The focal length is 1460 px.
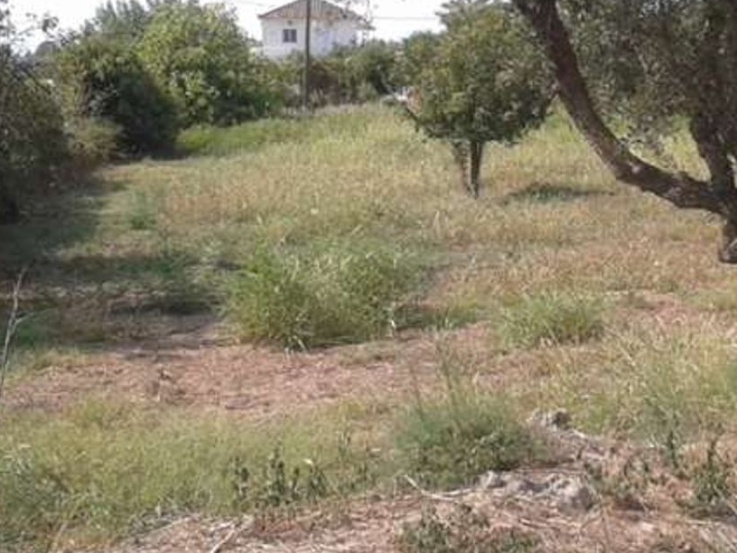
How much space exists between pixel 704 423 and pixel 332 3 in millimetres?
3197

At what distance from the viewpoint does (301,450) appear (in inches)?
318

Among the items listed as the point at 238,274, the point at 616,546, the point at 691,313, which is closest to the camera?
the point at 616,546

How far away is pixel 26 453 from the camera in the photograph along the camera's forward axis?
797cm

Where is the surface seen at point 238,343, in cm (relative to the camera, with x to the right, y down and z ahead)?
(-116, 60, 1346)

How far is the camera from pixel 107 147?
34.5 m

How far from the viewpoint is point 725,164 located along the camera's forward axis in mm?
7537

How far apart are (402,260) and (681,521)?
9.52 metres

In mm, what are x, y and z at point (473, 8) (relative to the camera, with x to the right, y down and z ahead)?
(1729, -4426, 23813)

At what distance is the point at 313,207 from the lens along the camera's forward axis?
883 inches

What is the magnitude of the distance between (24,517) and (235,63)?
39464 mm

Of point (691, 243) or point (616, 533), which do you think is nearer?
point (616, 533)

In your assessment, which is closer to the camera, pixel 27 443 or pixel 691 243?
pixel 27 443

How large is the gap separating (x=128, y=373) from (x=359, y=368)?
1.86 metres

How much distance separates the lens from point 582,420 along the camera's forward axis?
27.8 feet

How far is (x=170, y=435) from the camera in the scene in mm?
8811

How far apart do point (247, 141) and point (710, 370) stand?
29979mm

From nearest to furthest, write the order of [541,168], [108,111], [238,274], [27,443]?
1. [27,443]
2. [238,274]
3. [541,168]
4. [108,111]

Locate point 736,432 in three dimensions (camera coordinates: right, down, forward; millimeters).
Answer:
(1917, 815, 7543)

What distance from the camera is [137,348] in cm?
1339

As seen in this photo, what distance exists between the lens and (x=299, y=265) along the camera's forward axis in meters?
14.1

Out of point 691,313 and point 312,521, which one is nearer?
point 312,521

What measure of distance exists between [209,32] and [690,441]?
3984cm
